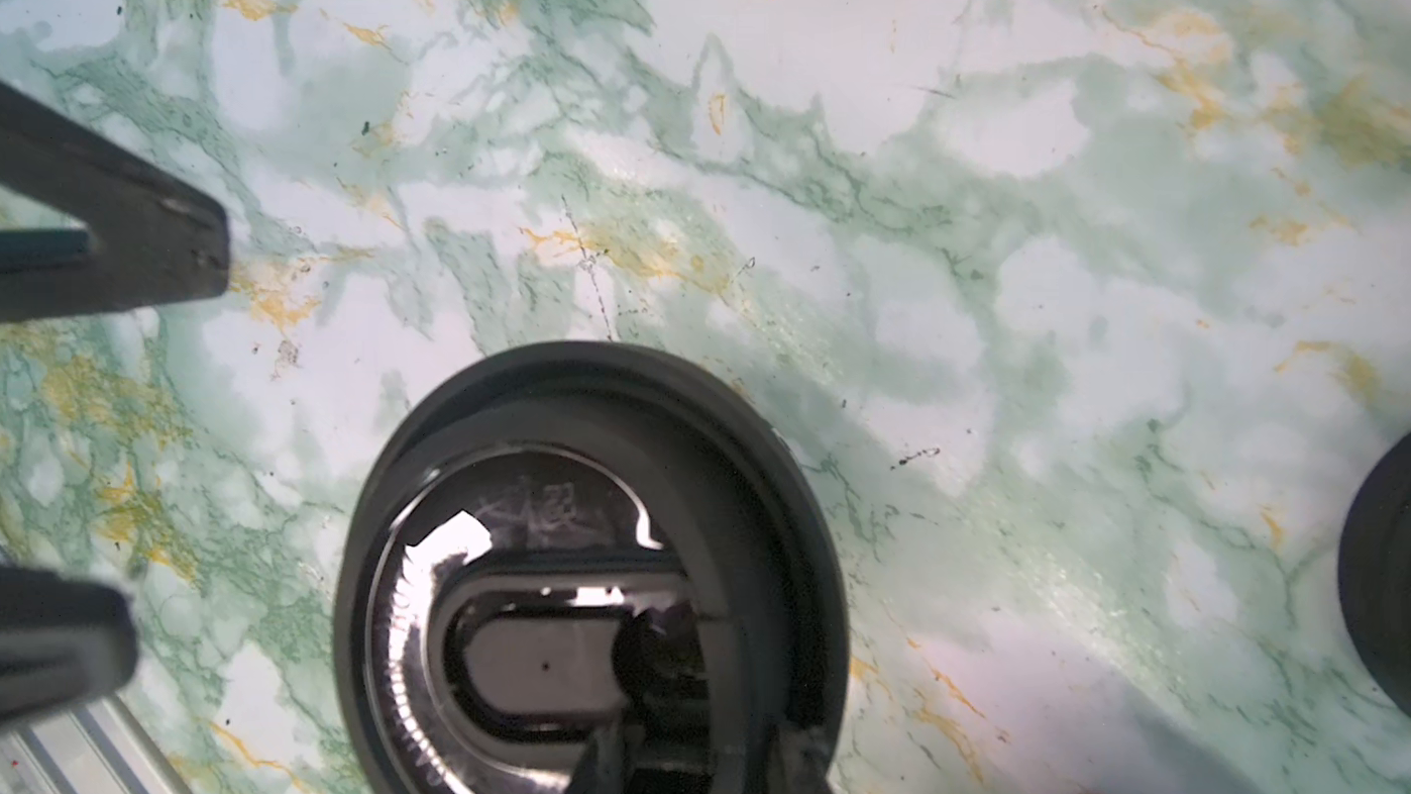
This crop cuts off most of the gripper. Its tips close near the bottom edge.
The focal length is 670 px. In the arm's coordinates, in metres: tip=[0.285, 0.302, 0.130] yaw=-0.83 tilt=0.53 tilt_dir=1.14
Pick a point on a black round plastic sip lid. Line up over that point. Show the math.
Black round plastic sip lid: at (592, 567)
Spot straight below the gripper: (684, 764)
Gap right in the picture: about -0.012 m
Gap up in the picture: about 0.026 m
Picture right, in the arm's axes = (cos(yaw), sin(yaw)) = (cos(-0.83), sin(-0.83)) = (0.675, -0.738)
Picture up, in the arm's axes = (-sin(yaw), cos(yaw)) = (0.738, 0.675)
Move = gap right * picture right + gap up * picture up = -0.012 * (0.675, -0.738) + 0.026 * (0.738, 0.675) = (0.011, 0.026) m
Target = tip + move = (0.285, 0.302) + (0.011, 0.026) = (0.296, 0.328) m
Length of the move = sqrt(0.011^2 + 0.026^2) = 0.028 m
Lined up before the move (within 0.02 m)? 0.028 >= 0.02, so no
